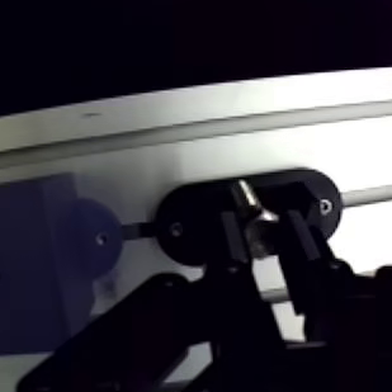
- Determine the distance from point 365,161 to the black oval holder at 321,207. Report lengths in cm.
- Roughly 4.2 cm in a straight line.
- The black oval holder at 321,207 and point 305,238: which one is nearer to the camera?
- Point 305,238.
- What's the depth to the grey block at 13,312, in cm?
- The camera is 19.8 cm from the grey block at 13,312.
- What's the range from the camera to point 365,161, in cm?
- About 27.3 cm.
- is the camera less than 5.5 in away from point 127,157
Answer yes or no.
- No
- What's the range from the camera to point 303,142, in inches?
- That's 10.6 in.
